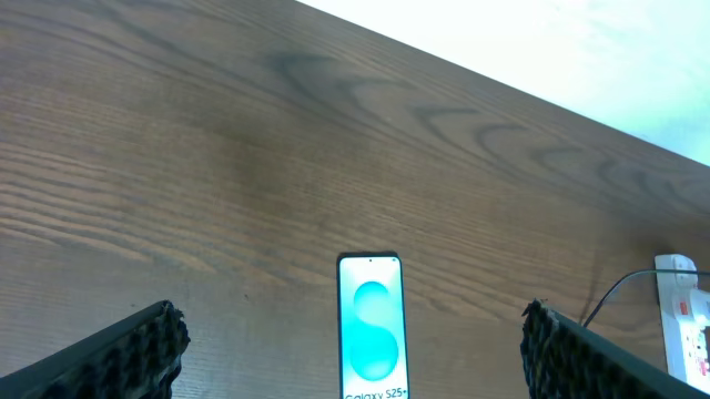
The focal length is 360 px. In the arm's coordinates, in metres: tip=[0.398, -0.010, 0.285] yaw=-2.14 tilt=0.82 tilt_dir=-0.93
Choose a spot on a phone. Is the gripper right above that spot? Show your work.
Phone: at (371, 287)
Going straight down, the gripper lands at: (253, 313)
Offset right in the image ≈ 0.121 m
Offset up in the image ≈ 0.028 m
Image right, in the arm's axes = (cos(yaw), sin(yaw)) = (cos(-2.14), sin(-2.14)) = (-0.539, -0.842)
Image up, in the arm's axes = (-sin(yaw), cos(yaw)) = (0.842, -0.539)
Move = offset right × image right + offset up × image up = 0.121 × (-0.539, -0.842) + 0.028 × (0.842, -0.539) = (-0.042, -0.117) m
Target = tip + move = (0.398, -0.010) + (-0.042, -0.117) = (0.356, -0.127) m
Length of the move = √((-0.042)² + (-0.117)²) = 0.124 m
Lined up (within 0.02 m)? 0.124 ≥ 0.02, so no
